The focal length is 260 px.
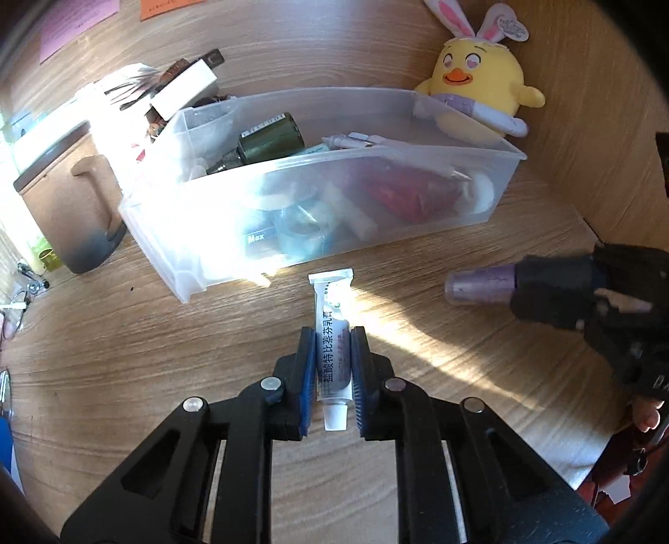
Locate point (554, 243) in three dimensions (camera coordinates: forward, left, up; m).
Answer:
(0.191, -0.225, 0.028)

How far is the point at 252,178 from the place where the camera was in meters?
0.101

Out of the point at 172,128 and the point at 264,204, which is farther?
the point at 172,128

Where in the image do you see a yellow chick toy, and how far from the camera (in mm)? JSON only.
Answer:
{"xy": [481, 80], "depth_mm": 219}

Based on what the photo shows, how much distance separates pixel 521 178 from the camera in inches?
10.62

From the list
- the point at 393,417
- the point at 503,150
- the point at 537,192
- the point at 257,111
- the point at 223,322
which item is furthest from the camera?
the point at 537,192

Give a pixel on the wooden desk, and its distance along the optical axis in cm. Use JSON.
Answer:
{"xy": [126, 356], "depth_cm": 11.4}

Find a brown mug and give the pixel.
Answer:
[71,201]

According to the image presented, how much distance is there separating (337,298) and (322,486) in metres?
0.095

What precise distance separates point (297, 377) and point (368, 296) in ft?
0.260

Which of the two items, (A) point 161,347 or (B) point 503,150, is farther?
(B) point 503,150

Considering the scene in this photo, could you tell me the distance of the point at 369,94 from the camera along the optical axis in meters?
0.220

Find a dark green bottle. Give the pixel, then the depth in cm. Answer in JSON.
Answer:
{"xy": [268, 140], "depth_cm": 19.5}

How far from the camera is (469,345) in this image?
5.12 inches

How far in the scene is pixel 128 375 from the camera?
0.107 metres

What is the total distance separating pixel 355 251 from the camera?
0.560 ft

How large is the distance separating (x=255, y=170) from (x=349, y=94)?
0.610 ft

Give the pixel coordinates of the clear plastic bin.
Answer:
(293, 201)

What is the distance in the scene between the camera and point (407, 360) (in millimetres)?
126

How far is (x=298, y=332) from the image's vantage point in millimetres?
134

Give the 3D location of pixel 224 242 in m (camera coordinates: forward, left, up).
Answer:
(0.124, 0.057, 0.015)

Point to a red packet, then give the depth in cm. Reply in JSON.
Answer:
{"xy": [397, 191], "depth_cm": 13.7}

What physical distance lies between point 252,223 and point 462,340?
132 mm
